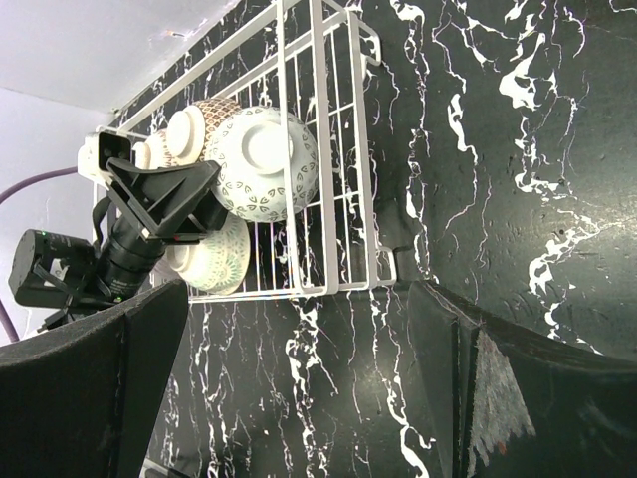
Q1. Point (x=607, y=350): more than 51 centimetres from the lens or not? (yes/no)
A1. No

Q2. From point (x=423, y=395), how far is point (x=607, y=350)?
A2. 15.2 centimetres

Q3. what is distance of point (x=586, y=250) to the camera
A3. 27.5 centimetres

